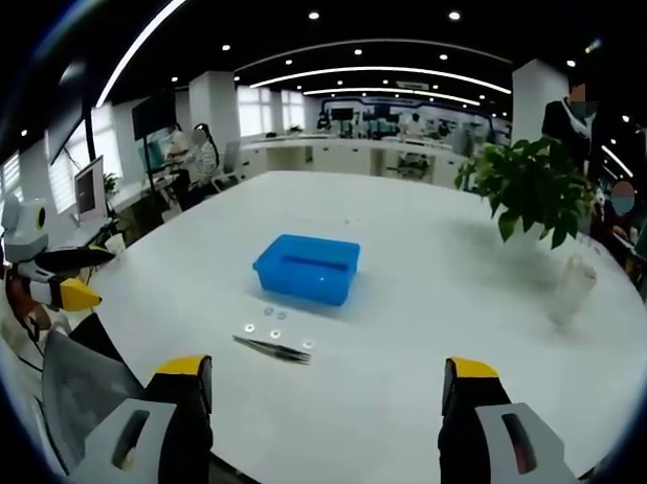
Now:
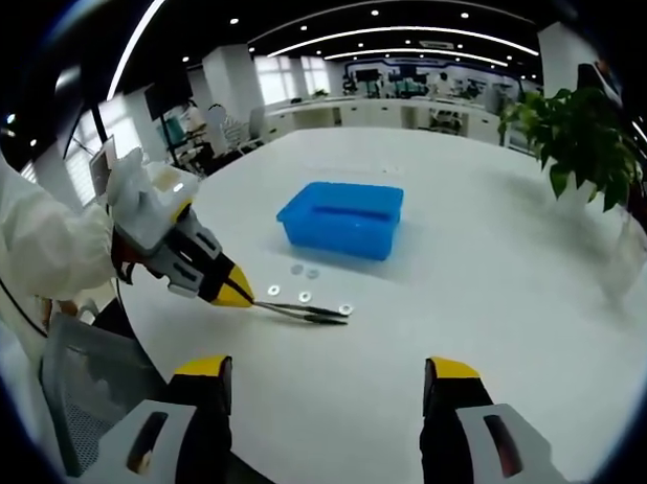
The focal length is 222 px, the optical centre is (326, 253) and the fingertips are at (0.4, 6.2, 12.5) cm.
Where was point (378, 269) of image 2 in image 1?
[337, 313]
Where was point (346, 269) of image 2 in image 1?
[309, 312]
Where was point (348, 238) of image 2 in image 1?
[311, 287]
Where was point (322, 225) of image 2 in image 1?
[291, 274]
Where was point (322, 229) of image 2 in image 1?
[291, 278]
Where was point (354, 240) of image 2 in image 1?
[317, 288]
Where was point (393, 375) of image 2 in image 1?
[352, 403]
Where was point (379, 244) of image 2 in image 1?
[337, 292]
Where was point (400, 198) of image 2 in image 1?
[357, 252]
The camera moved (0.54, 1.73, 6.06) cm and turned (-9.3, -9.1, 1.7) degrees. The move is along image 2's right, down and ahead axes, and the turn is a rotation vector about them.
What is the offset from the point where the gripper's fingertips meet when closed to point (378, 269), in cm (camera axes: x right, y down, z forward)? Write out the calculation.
In image 1: (337, 313)
Lens distortion: small
With the camera's turn undone = (337, 313) rotated by (9.3, 9.1, -1.7) degrees = (373, 276)
Parallax in y = 276 - 269 = 7 px, too small to triangulate
Depth ≈ 28.0 cm
Right of the camera ≈ 6.7 cm
Down from the camera ≈ 2.1 cm
From the fingertips = (right, down, depth) - fingertips = (6.7, 2.1, 28.0) - (0.4, 6.2, 12.5) = (6.3, -4.1, 15.5) cm
If I closed now, would that point be between the fingertips? no
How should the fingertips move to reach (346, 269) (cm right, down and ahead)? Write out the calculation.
In image 1: (309, 312)
Lens distortion: small
With the camera's turn undone = (309, 312) rotated by (9.3, 9.1, -1.7) degrees = (346, 275)
Parallax in y = 275 - 269 = 6 px, too small to triangulate
Depth ≈ 28.9 cm
Right of the camera = (x - centre x) · depth / focal length = (346 - 326) · 28.9 / 222 = 2.6 cm
Down from the camera = (y - centre y) · depth / focal length = (269 - 253) · 28.9 / 222 = 2.1 cm
From the fingertips = (right, down, depth) - fingertips = (2.6, 2.1, 28.9) - (0.4, 6.2, 12.5) = (2.2, -4.1, 16.4) cm
If I closed now, would that point be between the fingertips? no
